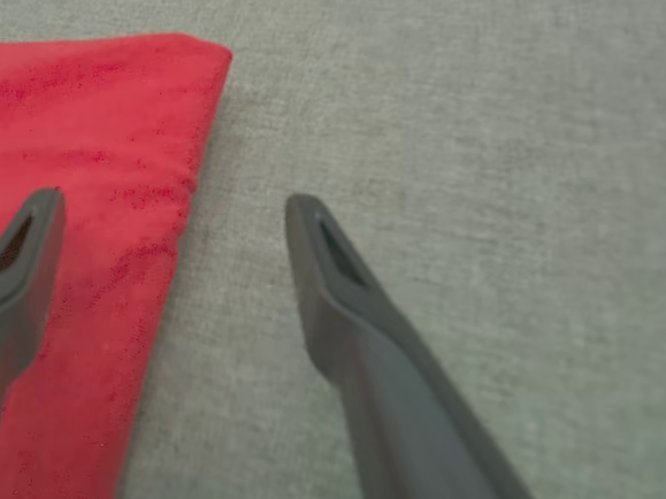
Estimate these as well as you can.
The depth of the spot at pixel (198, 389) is 11.0 centimetres.
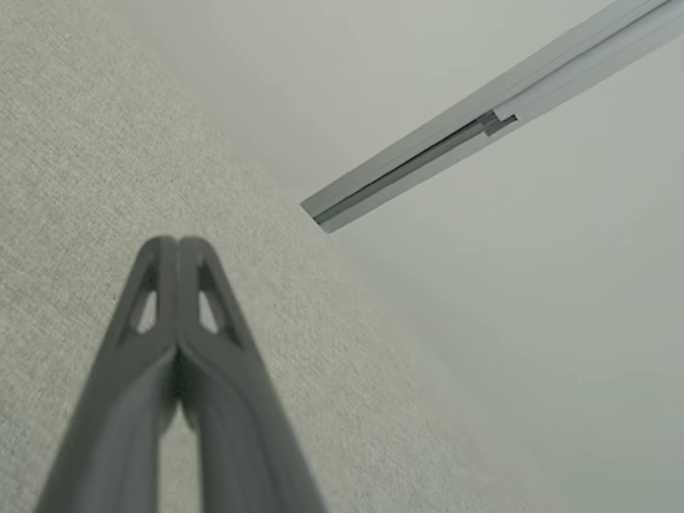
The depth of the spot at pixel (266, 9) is 64.5 centimetres.
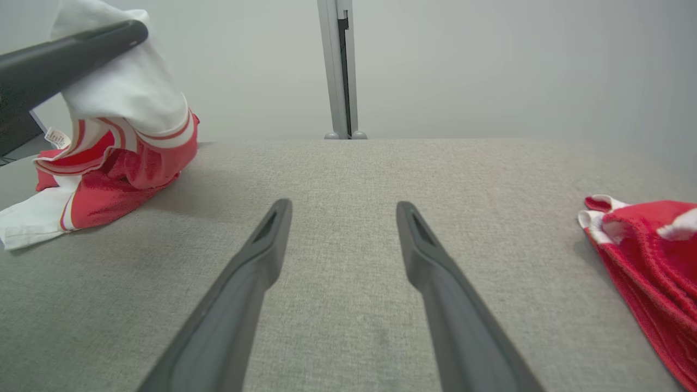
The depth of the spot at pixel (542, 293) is 16.4 centimetres.
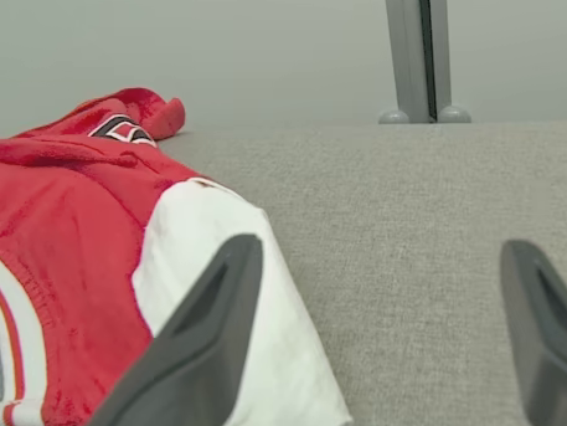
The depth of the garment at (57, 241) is 29.8 centimetres.
